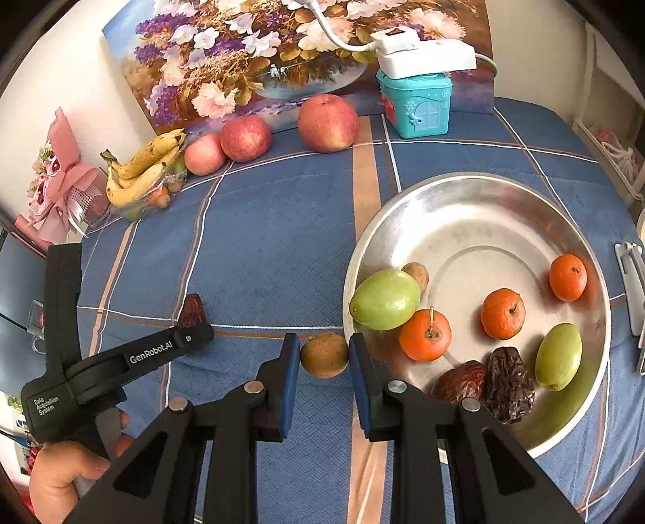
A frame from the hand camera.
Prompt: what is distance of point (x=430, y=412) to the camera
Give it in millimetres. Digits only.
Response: 63

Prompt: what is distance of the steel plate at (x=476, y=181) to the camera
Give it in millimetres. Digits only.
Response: 178

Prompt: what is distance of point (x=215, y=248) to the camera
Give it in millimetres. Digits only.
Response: 265

